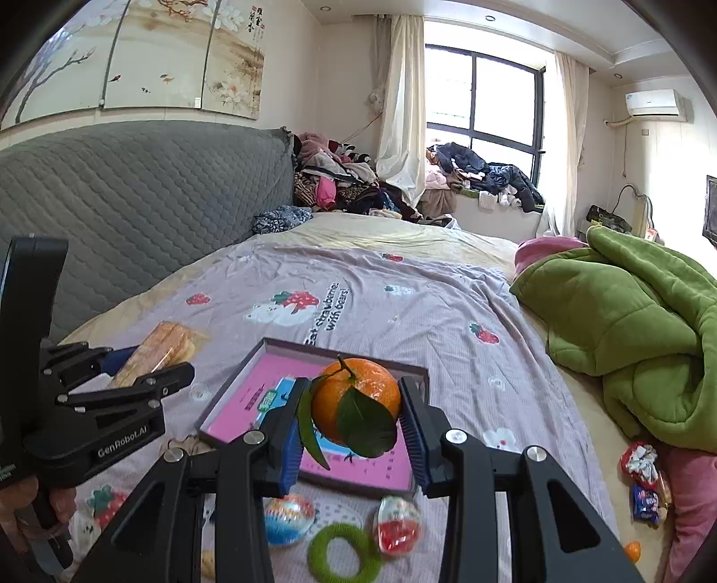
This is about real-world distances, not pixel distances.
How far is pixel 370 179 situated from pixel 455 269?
136.0 cm

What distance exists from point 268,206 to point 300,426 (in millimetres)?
1531

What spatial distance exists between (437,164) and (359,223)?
1.617 metres

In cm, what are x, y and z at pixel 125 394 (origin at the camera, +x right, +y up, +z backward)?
(-12.6, -4.4, -10.6)

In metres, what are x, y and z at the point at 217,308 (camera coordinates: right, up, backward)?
(-0.336, 0.013, -0.607)

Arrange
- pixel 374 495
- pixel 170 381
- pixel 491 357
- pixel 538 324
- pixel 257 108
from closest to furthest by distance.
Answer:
pixel 170 381, pixel 374 495, pixel 491 357, pixel 538 324, pixel 257 108

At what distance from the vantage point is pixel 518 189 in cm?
222.2

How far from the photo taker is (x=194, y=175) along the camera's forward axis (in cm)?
85.4

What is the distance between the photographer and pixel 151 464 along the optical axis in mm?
253

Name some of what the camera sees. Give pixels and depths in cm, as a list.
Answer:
- leafy mandarin (356, 399): 9.3 cm
- tray (421, 375): 44.3 cm

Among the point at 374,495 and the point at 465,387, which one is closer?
the point at 374,495

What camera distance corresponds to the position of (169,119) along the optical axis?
75.9 centimetres

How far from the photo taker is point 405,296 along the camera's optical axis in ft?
2.300

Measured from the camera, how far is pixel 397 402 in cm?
9.9

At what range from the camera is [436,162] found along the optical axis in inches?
94.80

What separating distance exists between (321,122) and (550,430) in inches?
114.61

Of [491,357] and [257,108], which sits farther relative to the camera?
[257,108]

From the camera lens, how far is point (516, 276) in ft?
2.474
